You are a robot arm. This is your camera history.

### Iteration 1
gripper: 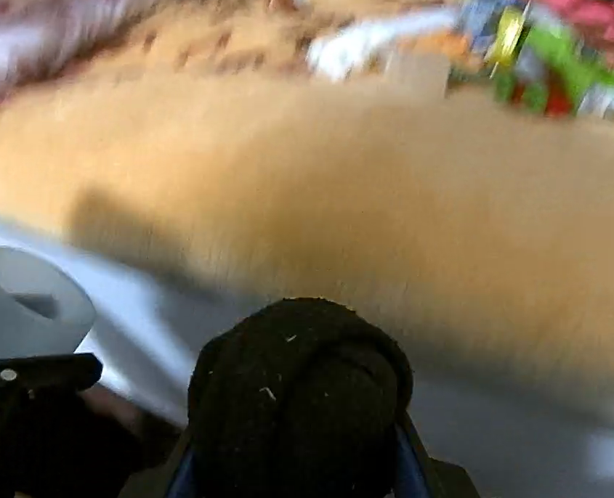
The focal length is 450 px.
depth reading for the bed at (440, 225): 171 millimetres
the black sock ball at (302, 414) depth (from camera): 97 millimetres

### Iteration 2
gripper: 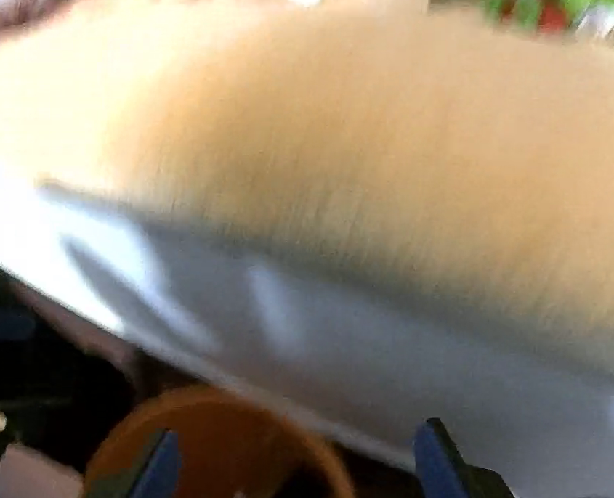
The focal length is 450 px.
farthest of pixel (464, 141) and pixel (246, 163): Pixel (246, 163)
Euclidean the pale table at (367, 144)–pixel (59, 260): 479 millimetres
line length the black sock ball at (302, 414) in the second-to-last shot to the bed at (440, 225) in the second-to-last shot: 103 millimetres
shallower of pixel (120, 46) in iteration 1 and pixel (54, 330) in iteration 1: Pixel (54, 330) in iteration 1
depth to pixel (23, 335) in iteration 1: 155 millimetres
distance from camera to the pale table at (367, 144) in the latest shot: 148 millimetres
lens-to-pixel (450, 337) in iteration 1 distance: 164 millimetres
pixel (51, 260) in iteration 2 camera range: 525 millimetres
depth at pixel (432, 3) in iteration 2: 268 millimetres
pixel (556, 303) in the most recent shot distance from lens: 122 millimetres
